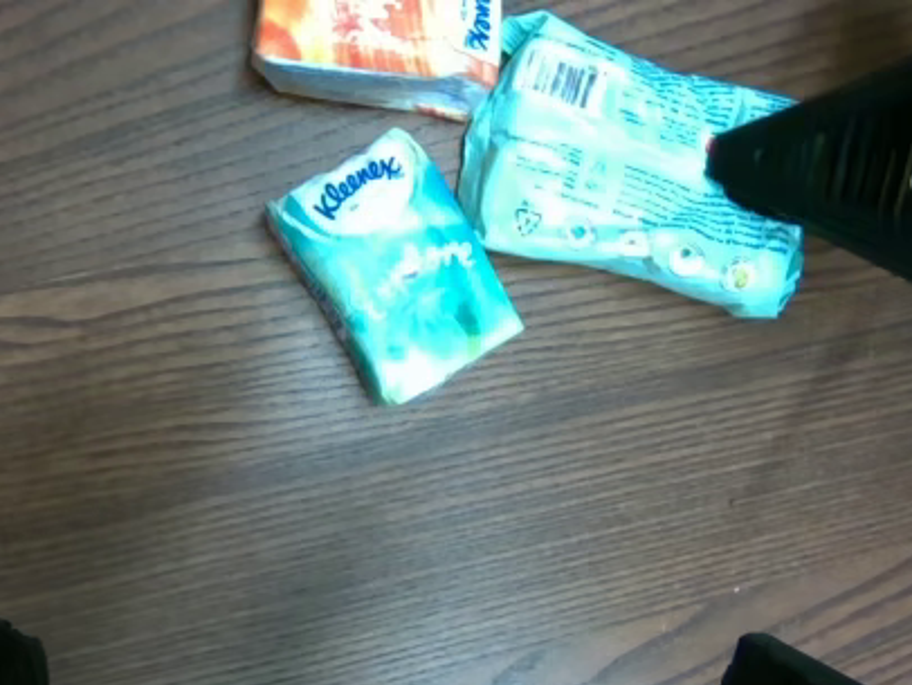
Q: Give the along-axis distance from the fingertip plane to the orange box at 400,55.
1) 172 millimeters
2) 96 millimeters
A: 1
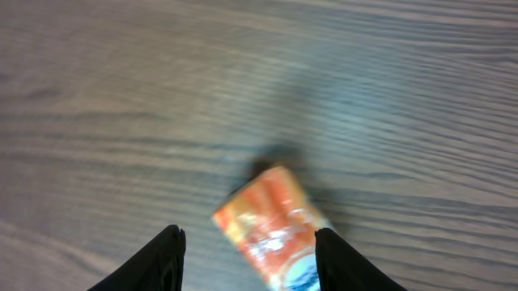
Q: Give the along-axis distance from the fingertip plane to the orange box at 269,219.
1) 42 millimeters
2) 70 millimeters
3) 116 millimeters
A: 1
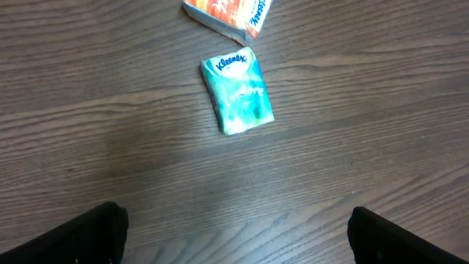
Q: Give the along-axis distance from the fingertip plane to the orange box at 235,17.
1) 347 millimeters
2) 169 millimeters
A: 2
